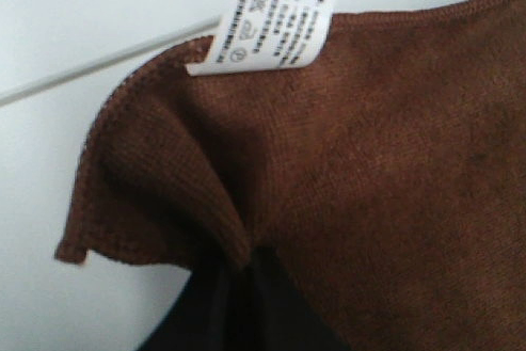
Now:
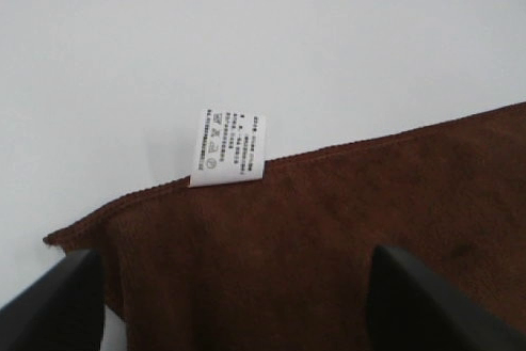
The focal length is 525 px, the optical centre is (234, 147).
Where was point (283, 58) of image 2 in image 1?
out of view
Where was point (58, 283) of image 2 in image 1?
on the gripper
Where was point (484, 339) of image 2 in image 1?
on the gripper
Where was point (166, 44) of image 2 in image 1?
out of view
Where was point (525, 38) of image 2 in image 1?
out of view
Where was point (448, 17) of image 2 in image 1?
out of view
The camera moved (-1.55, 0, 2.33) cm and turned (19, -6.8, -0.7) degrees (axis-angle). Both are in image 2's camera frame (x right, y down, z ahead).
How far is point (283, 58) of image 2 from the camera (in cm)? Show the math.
In image 1: out of view, so can't triangulate
Estimated depth ~ 24.8 cm
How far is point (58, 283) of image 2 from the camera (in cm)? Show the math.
In image 1: it moves with the camera, so can't triangulate
Estimated depth ~ 9.8 cm
